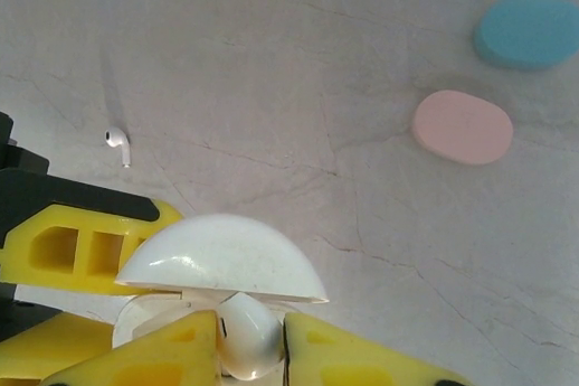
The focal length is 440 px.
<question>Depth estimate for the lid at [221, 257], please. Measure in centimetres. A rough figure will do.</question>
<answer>9 cm</answer>
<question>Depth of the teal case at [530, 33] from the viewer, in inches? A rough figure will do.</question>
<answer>11 in</answer>
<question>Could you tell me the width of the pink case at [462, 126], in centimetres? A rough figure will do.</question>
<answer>4 cm</answer>
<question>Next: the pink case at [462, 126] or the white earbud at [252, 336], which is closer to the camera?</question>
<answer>the white earbud</answer>
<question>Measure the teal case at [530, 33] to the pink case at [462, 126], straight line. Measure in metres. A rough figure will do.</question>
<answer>0.07 m</answer>
